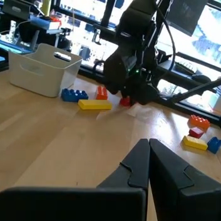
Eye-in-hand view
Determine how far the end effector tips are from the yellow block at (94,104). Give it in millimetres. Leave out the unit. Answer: 434
